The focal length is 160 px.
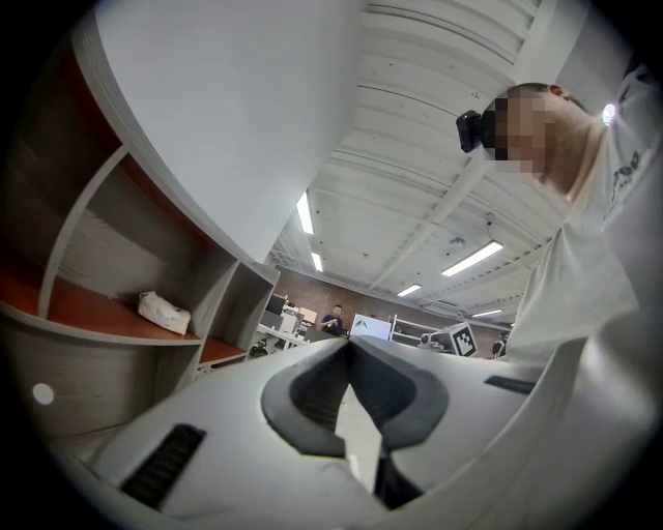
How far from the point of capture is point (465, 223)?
69.19 inches

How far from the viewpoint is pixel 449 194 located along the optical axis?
4.793ft

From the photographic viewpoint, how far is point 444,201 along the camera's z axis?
1543 millimetres

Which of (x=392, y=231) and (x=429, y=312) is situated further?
(x=429, y=312)

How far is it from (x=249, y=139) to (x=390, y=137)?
4.748ft

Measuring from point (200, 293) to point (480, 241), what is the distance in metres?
3.002

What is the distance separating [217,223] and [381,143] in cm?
165.4

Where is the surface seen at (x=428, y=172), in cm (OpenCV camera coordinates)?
(98.2, -97.3, 142.0)

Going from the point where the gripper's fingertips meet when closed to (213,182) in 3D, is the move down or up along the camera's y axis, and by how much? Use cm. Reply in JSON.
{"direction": "up", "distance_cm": 25.9}

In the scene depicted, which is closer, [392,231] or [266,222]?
[266,222]

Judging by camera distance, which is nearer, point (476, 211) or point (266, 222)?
point (266, 222)

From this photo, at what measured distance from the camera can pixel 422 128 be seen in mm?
1048

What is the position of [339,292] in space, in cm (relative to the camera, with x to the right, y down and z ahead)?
(5.4, 101.1, 506.2)

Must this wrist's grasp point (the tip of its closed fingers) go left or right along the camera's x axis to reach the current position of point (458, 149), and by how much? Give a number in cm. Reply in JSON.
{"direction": "right", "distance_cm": 112.8}

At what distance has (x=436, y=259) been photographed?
2723 mm

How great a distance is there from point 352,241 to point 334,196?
1229mm

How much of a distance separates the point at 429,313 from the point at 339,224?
453.6 cm

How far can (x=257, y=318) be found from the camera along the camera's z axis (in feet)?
1.711

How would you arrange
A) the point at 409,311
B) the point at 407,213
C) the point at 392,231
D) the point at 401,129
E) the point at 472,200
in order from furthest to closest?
the point at 409,311
the point at 392,231
the point at 407,213
the point at 472,200
the point at 401,129

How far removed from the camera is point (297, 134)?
0.568 metres

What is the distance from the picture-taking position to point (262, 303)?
0.542 metres

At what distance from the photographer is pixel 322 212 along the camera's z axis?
2.731 metres

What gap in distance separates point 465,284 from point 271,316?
163.01 inches

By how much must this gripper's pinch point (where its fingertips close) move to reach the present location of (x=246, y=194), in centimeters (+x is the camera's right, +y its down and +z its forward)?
(-30.9, -27.7, 33.8)

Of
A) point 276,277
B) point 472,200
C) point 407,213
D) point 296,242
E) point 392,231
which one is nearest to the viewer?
point 276,277

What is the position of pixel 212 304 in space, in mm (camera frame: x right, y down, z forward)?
(-280, 97, 290)

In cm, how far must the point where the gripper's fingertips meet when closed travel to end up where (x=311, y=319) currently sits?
486.9
